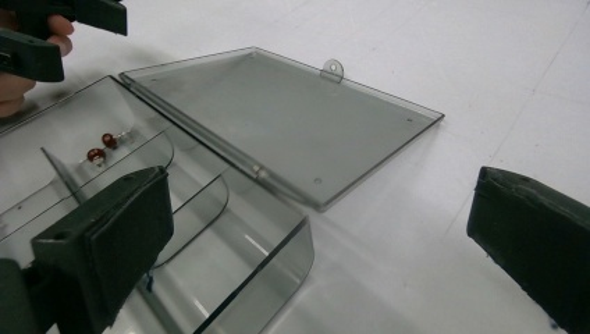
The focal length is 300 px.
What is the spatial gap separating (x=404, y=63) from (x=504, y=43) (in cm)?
8.2

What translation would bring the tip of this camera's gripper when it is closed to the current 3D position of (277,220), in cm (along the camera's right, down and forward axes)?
(-1.8, 2.2, 5.0)

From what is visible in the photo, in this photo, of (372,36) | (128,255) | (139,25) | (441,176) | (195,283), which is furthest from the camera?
(139,25)

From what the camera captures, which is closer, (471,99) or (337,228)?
(337,228)

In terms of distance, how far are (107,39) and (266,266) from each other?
1.228 feet

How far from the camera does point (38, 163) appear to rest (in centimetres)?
19.7

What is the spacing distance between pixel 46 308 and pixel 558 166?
0.708 feet

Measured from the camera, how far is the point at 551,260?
0.203 ft

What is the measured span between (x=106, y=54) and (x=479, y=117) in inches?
14.16

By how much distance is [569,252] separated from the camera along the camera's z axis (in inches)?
2.32

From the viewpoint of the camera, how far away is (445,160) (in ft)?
0.567

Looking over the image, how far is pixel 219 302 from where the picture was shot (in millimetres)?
138

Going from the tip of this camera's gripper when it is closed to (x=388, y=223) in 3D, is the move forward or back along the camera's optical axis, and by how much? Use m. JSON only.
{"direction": "forward", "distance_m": 0.040}

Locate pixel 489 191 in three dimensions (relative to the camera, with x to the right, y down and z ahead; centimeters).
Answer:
(4.9, 0.6, 7.6)

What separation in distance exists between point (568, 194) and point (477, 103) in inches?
3.00

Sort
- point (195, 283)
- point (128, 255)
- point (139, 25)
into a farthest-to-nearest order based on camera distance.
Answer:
point (139, 25)
point (195, 283)
point (128, 255)

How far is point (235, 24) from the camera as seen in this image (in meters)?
0.332

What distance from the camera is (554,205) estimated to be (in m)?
0.063

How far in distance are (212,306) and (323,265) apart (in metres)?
0.054

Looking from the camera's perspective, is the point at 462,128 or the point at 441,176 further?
the point at 462,128

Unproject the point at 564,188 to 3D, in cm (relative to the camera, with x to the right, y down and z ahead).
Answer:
(13.6, 1.1, 15.2)

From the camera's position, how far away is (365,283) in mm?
135

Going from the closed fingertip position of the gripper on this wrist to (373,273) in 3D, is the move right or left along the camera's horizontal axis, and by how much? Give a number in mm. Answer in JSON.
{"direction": "right", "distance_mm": 27}

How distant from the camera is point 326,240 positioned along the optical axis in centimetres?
15.1

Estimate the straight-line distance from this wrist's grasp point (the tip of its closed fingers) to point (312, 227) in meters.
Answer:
0.051

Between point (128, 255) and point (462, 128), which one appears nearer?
point (128, 255)

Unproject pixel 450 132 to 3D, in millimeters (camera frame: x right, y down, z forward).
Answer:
(96, -21, 186)
